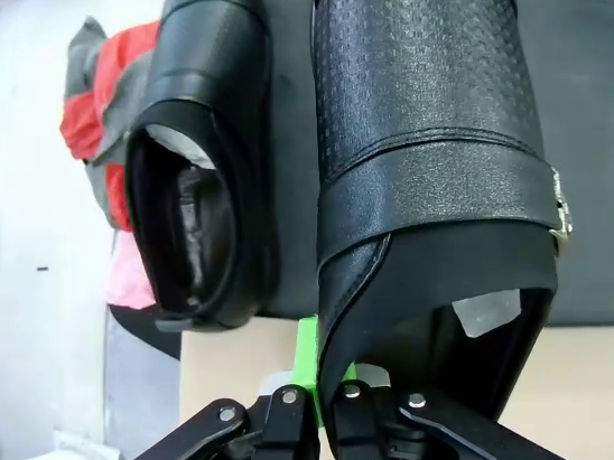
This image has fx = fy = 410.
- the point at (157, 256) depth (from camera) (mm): 231
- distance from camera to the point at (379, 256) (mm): 93
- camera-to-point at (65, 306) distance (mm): 1494
